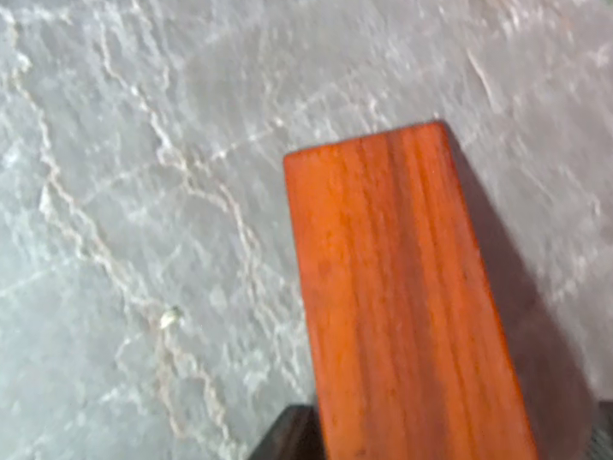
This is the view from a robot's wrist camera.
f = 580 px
### Please compare the spot at pixel 398,396 and the spot at pixel 119,370 and say which is nearer to the camera.
A: the spot at pixel 398,396 B: the spot at pixel 119,370
A

### I want to know how far the spot at pixel 318,272 is from the camera.
A: 10 centimetres B: 45 centimetres C: 21 centimetres D: 97 centimetres
A

### For this image, determine the depth of the spot at pixel 259,167.
A: 11 centimetres B: 19 centimetres
A

### For this image, determine the depth of the spot at pixel 81,289.
A: 20 centimetres B: 11 centimetres C: 37 centimetres D: 6 centimetres
B

